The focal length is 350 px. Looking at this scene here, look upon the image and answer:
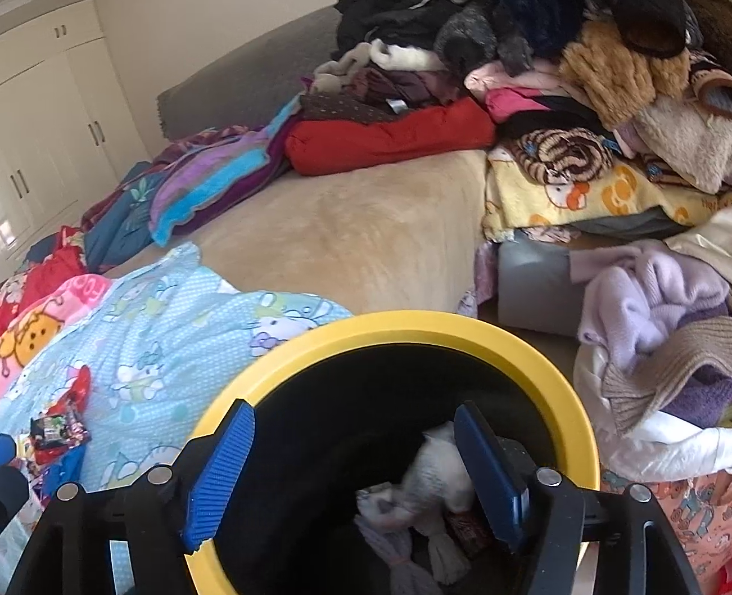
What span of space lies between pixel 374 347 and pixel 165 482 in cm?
22.9

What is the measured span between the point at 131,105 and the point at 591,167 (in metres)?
3.344

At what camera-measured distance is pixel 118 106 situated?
2113 millimetres

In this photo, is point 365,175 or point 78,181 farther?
point 78,181

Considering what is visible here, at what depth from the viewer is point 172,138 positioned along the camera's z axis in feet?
6.235

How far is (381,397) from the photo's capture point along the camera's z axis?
0.295 metres

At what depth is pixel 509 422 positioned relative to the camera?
0.746 ft

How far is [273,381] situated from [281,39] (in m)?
1.677

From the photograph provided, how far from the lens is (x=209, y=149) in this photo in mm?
837

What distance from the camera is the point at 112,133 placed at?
2138mm

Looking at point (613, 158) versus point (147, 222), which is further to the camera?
point (147, 222)

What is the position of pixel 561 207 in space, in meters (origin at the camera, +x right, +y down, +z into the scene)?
(0.407, -0.193, 0.619)

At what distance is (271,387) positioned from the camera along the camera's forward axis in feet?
0.884

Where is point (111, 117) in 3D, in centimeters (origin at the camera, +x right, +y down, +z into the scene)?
(-218.6, -162.7, 208.3)

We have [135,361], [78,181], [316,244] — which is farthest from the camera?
[78,181]

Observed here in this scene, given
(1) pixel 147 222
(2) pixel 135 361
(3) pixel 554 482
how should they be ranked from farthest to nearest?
(1) pixel 147 222
(2) pixel 135 361
(3) pixel 554 482

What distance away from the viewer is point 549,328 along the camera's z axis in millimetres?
730

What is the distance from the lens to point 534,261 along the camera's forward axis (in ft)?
2.234

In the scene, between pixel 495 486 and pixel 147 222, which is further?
pixel 147 222

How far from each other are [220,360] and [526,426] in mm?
288

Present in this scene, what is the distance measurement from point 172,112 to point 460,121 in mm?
2038

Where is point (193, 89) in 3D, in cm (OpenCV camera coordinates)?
(-103.8, -129.8, 164.2)

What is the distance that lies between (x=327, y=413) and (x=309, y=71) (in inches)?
60.04
